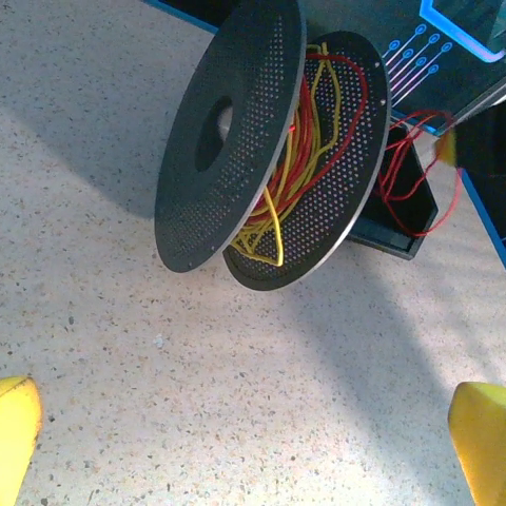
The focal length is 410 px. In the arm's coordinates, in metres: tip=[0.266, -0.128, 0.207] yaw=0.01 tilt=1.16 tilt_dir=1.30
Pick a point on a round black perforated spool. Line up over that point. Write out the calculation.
Round black perforated spool: at (328, 210)
Going straight down, the gripper lands at: (54, 476)
Error right in the picture ≈ 0.094 m
Error up in the picture ≈ 0.139 m
Picture right, in the arm's axes = (cos(yaw), sin(yaw)) = (cos(0.01), sin(0.01)) = (1.000, 0.010)
Picture up, in the arm's axes = (-sin(yaw), cos(yaw)) = (-0.010, 1.000)
Move = error right × picture right + error up × picture up = 0.094 × (1.000, 0.010) + 0.139 × (-0.010, 1.000) = (0.093, 0.140) m
New position = tip + move = (0.266, -0.128) + (0.093, 0.140) = (0.359, 0.012) m
Distance to move = √(0.093² + 0.140²) = 0.168 m
Lined up before the move (within 0.02 m)? 0.168 ≥ 0.02, so no
